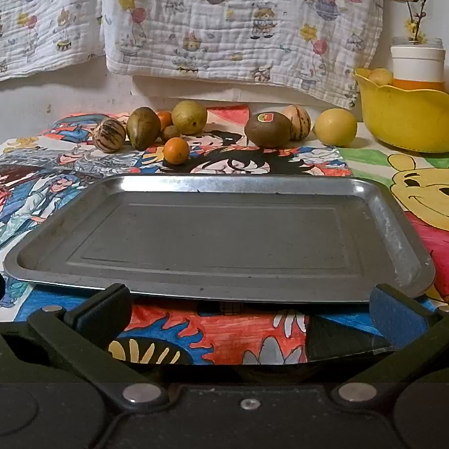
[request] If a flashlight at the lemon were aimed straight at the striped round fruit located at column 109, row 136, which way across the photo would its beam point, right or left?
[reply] left
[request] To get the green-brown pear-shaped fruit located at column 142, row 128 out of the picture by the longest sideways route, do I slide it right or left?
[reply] right
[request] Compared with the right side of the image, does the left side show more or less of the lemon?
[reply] less
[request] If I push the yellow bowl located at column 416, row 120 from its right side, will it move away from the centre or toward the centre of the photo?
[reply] toward the centre
